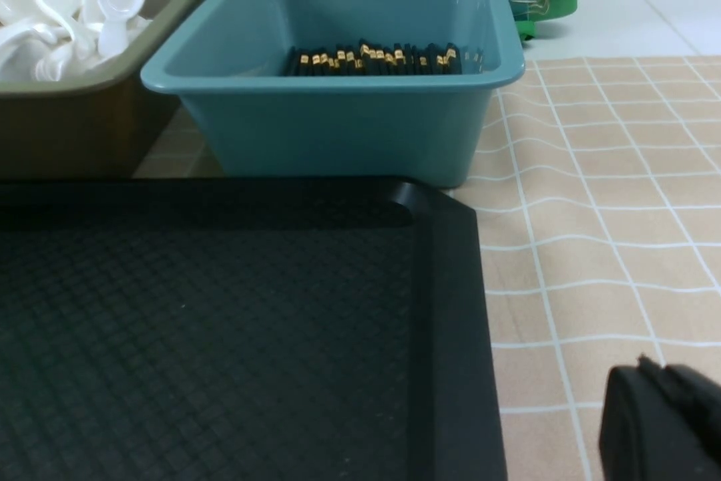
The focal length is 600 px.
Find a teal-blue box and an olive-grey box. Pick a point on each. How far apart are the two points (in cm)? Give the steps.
Teal-blue box: pixel (336, 127), depth ≈ 37.9 cm
Olive-grey box: pixel (69, 127), depth ≈ 38.3 cm
Gap across the image ≈ 16.8 cm
Depth gap = 38.3 - 37.9 = 0.4 cm
Straight-line distance = √(gap across the image² + depth gap²) = √(16.8² + 0.4²) = 16.8 cm
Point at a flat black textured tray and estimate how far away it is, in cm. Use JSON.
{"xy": [189, 321], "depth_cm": 32.5}
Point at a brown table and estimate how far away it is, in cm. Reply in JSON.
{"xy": [656, 234], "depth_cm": 38.0}
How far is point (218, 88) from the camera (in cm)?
34.7
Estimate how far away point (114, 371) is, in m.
0.299
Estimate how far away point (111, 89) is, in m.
0.371
